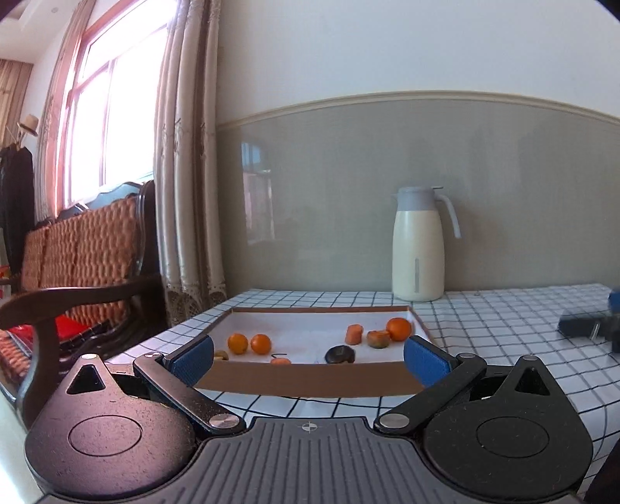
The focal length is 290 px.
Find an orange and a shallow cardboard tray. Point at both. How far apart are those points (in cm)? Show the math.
Orange: pixel (399, 328), depth ≈ 44.3 cm
Shallow cardboard tray: pixel (300, 333), depth ≈ 51.4 cm
Gap across the image ≈ 16.1 cm
Depth gap = 51.4 - 44.3 = 7.1 cm
Straight-line distance = sqrt(gap across the image^2 + depth gap^2) = sqrt(16.1^2 + 7.1^2) = 17.6 cm
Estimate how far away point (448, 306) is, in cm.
60.8
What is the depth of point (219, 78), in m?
0.86
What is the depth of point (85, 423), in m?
0.05
